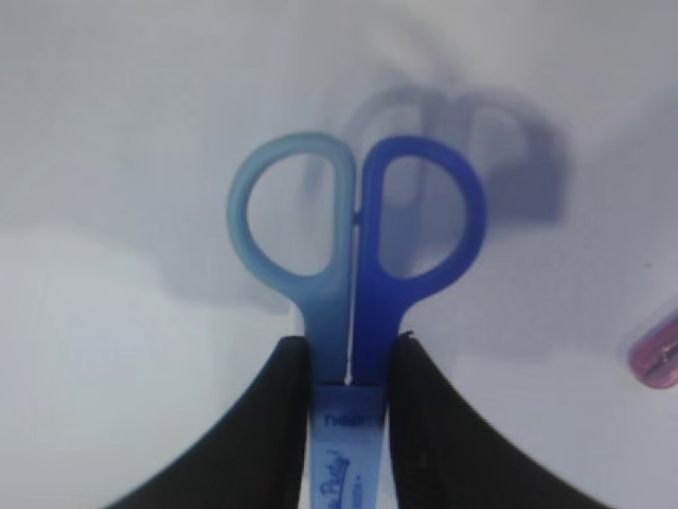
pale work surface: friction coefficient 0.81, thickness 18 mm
Operator: Roughly how far is the blue scissors at (355,223) from point (426,267) in the actual scene?
Robot: 1.6 inches
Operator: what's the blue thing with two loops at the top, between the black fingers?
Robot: It's a pair of scissors, held closed with the handles pointing up in the image.
Operator: Any idea how far point (618,42) is from point (536,471)?
Robot: 4.1 inches
Operator: Tell me the distance from the viewpoint to point (381,446).
Robot: 4.7 inches
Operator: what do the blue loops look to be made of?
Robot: They look like smooth molded plastic.
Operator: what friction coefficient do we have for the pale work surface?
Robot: The pale work surface is listed with a friction coefficient of 0.81.
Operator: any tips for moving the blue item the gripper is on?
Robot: Keep a firm grip on both halves so it stays shut, and keep the end away from people.
